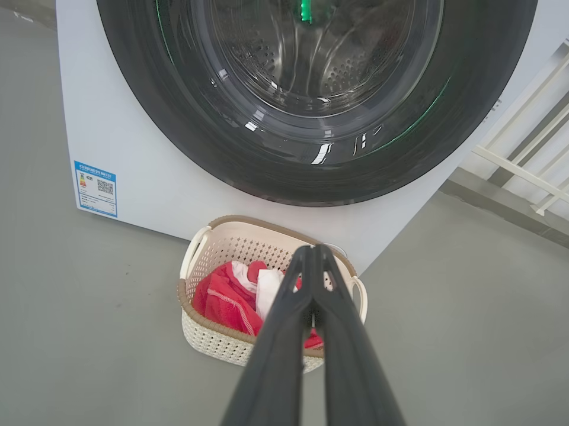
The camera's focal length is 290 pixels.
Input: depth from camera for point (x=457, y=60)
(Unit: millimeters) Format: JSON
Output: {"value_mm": 355}
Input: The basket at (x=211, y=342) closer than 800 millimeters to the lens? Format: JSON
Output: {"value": true}
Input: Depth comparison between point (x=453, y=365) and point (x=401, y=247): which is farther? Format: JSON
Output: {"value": "point (x=401, y=247)"}
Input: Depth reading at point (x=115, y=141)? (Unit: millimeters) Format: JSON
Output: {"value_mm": 537}
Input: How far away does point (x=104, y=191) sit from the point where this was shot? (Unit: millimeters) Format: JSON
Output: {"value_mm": 616}
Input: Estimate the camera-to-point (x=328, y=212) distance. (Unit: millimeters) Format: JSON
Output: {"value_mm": 563}
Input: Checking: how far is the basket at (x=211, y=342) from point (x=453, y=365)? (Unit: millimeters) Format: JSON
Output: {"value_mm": 627}
